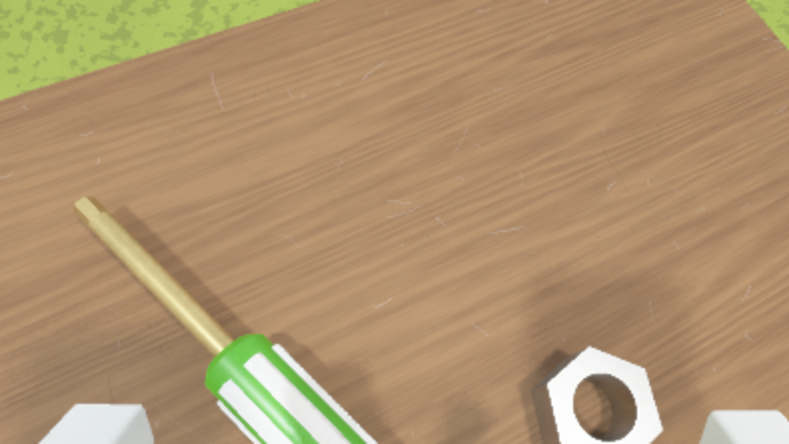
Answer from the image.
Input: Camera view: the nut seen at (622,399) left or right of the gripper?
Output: Right.
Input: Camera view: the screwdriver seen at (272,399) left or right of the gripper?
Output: Left.
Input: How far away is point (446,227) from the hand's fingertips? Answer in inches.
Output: Around 5.3 in.
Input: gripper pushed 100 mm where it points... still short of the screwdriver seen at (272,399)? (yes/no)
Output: No.
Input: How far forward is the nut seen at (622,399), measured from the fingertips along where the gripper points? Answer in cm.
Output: Around 8.0 cm.
